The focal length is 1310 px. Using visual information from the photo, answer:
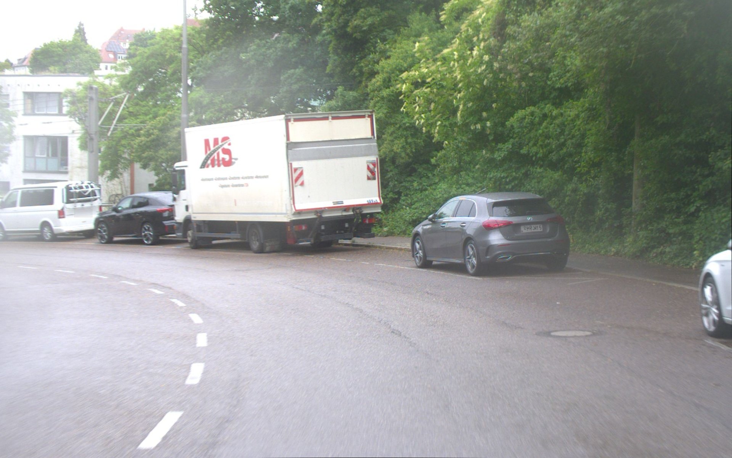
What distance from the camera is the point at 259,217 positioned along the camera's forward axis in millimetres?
33355

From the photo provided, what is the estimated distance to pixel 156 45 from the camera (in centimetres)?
7024

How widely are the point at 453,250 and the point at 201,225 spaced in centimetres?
1543

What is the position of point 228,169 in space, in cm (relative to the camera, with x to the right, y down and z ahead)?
(-359, -144, 3483)

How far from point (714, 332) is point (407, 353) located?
11.6 feet

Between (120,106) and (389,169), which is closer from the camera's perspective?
(389,169)

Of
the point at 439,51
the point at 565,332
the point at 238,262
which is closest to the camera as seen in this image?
the point at 565,332

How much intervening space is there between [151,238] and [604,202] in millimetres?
17480

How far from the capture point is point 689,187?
2443 cm

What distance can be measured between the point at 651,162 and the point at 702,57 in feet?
14.6

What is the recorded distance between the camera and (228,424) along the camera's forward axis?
8929mm

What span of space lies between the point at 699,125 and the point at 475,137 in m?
8.17

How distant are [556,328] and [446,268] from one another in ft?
33.6

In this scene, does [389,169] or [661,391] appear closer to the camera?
[661,391]

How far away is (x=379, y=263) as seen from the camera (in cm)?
2701

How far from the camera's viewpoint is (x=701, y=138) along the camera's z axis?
75.6 ft

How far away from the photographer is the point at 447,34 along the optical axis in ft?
120

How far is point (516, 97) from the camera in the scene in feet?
105

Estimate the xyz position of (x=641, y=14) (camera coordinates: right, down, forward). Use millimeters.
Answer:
(4487, -3361, 21090)

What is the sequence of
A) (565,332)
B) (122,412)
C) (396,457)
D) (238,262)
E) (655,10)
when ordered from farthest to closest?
(238,262) > (655,10) > (565,332) > (122,412) > (396,457)

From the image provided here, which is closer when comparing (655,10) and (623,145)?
(655,10)

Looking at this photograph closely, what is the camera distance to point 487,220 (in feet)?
76.1

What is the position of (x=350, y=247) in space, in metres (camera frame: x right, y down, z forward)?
(-0.34, 0.57, 32.42)
